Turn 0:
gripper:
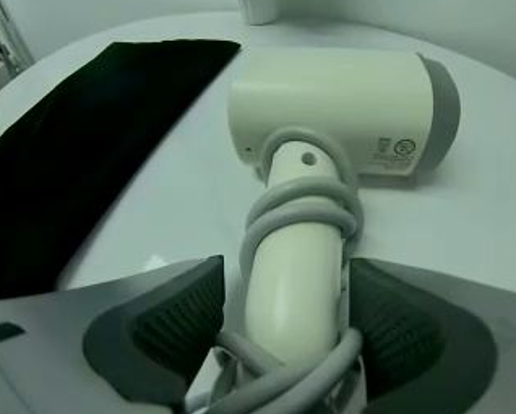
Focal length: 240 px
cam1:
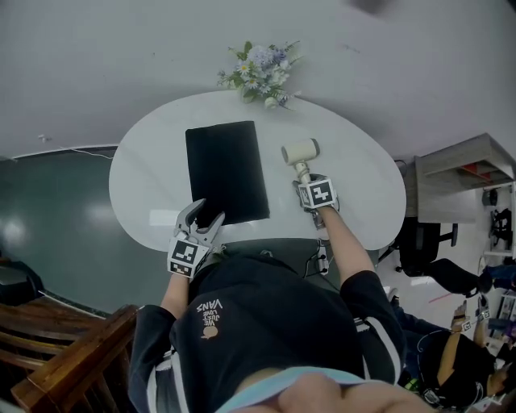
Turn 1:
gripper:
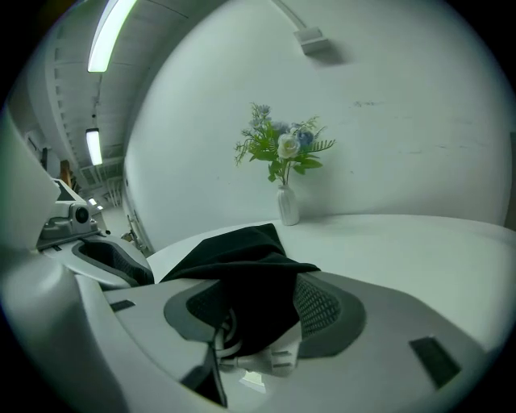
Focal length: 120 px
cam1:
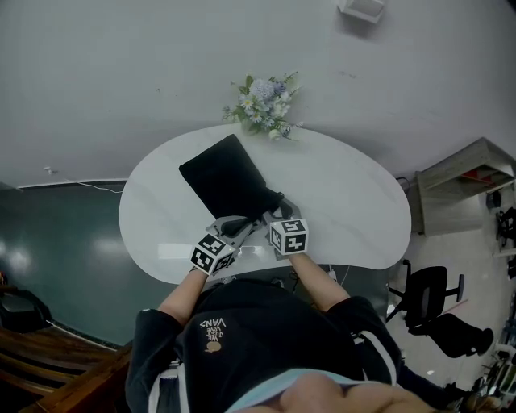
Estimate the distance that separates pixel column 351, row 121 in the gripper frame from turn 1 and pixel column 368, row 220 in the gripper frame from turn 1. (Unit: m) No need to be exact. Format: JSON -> {"value_m": 0.28}
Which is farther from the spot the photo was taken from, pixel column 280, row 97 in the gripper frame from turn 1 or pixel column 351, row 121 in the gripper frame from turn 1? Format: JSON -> {"value": "pixel column 280, row 97 in the gripper frame from turn 1"}
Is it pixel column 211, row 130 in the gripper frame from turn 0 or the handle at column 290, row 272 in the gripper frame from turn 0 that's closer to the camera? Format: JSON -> {"value": "handle at column 290, row 272 in the gripper frame from turn 0"}
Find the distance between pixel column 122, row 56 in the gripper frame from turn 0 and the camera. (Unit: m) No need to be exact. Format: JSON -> {"value_m": 0.29}
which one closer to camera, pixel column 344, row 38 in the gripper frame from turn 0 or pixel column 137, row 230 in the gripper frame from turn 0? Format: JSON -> {"value": "pixel column 137, row 230 in the gripper frame from turn 0"}
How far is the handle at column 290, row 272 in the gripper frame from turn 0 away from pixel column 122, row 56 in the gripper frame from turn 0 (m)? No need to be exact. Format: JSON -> {"value_m": 0.37}
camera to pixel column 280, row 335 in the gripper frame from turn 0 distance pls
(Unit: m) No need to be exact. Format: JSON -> {"value_m": 0.08}
